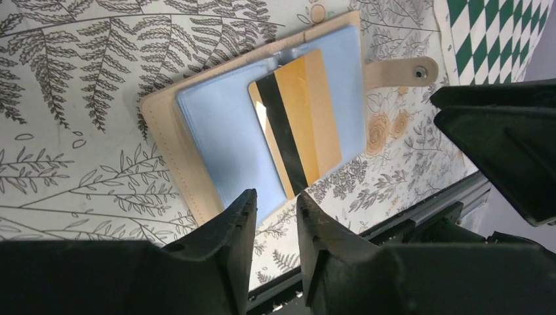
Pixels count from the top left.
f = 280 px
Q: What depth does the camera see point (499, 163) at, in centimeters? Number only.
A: 15.9
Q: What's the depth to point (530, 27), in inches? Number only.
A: 17.9
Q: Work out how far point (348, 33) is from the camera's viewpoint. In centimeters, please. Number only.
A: 18.4
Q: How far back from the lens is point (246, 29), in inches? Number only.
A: 5.8
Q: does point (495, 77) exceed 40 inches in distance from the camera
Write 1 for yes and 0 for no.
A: 0
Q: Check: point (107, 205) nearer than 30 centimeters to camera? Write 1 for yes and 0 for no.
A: 1
